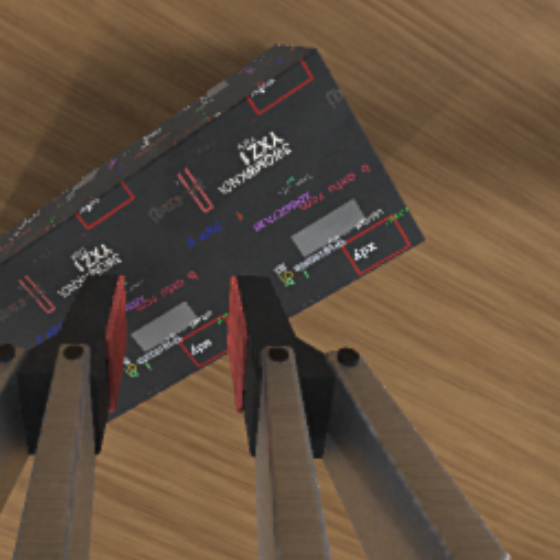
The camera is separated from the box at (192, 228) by 0.155 m.
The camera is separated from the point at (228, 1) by 0.180 m.
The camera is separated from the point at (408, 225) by 0.170 m.
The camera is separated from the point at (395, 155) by 0.225 m.
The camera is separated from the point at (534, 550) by 0.359 m.
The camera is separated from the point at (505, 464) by 0.322 m.
